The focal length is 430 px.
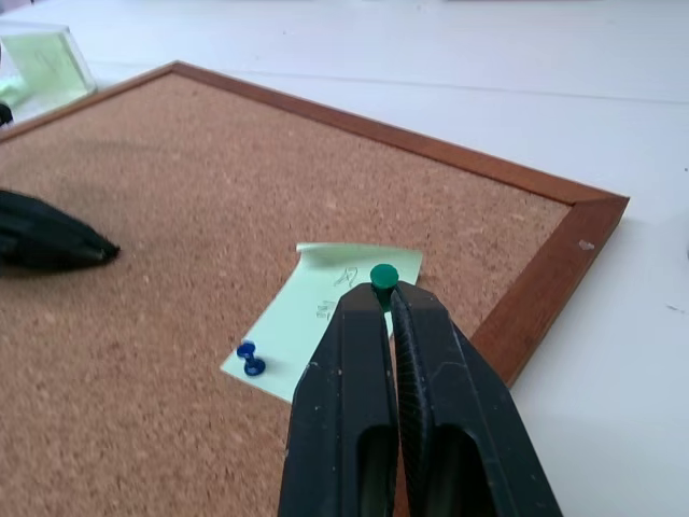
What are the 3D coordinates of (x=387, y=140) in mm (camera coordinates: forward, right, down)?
(260, 30, -72)

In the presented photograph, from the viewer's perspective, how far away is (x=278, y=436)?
0.13m

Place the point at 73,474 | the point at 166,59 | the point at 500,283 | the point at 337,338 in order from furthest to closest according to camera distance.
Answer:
the point at 166,59 > the point at 500,283 > the point at 73,474 > the point at 337,338

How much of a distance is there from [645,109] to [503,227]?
17.9 cm

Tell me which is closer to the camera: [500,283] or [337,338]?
[337,338]

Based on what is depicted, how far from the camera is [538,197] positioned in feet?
0.68

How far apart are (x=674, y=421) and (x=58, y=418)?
206 millimetres

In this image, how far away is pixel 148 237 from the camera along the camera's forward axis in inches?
8.46

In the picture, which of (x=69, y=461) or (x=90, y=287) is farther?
(x=90, y=287)

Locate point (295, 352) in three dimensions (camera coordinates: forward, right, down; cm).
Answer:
(15.6, -1.6, 3.5)

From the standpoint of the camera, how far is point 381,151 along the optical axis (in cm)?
25.3

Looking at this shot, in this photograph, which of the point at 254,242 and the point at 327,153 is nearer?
the point at 254,242

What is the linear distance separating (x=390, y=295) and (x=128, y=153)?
26.0 cm

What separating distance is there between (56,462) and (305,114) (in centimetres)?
24.8

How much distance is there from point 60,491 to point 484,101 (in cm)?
32.7

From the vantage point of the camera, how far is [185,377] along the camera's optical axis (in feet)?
0.50

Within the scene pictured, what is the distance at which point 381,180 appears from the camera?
9.06 inches

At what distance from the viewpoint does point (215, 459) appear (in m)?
0.13

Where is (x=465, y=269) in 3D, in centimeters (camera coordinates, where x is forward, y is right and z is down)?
(17.6, 5.3, 0.5)

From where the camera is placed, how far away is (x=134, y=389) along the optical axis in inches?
5.90

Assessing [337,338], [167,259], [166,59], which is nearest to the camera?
[337,338]

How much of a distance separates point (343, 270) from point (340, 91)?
0.22m

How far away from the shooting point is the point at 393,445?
59 millimetres
